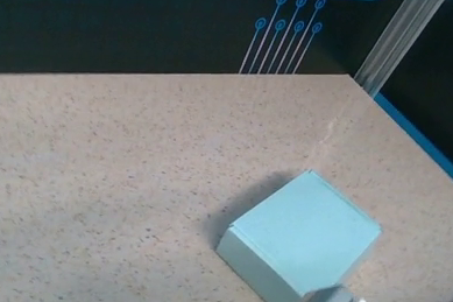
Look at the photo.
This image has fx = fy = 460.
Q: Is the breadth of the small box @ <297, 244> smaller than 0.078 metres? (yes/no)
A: no
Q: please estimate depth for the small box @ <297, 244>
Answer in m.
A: around 0.429 metres
